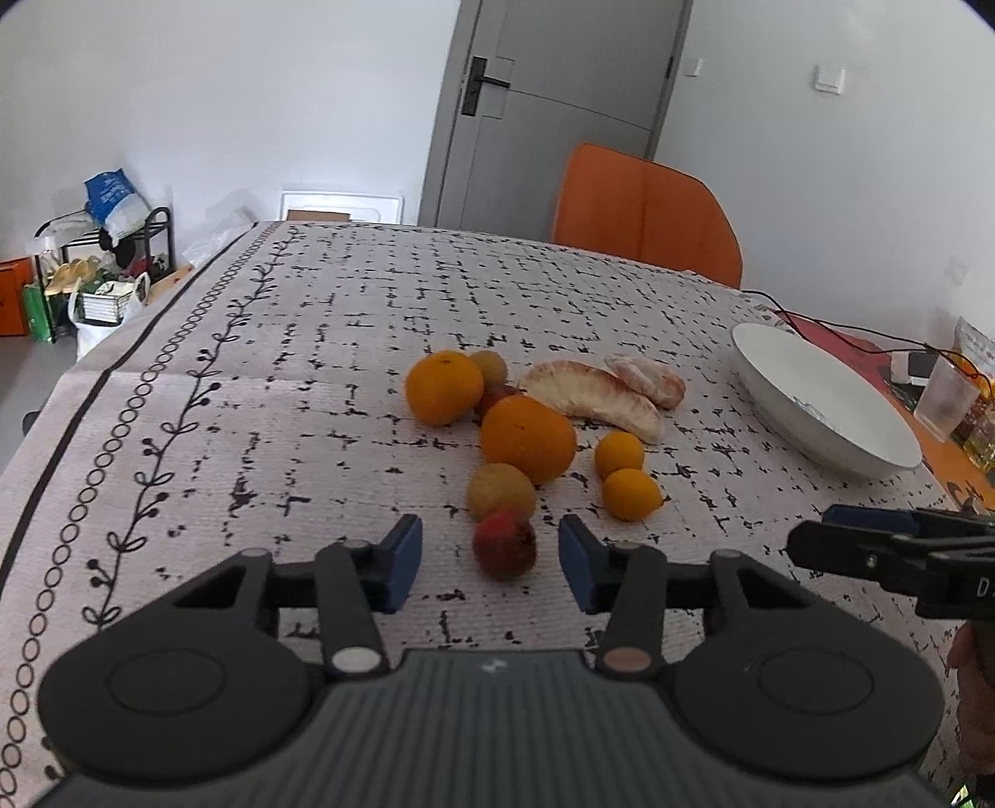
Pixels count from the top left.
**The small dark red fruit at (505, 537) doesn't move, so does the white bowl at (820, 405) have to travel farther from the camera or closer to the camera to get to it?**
closer

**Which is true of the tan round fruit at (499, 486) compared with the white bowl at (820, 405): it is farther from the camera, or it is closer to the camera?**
closer

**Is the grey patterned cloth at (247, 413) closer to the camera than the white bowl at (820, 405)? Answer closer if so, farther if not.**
closer

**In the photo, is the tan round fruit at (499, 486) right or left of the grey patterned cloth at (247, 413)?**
right

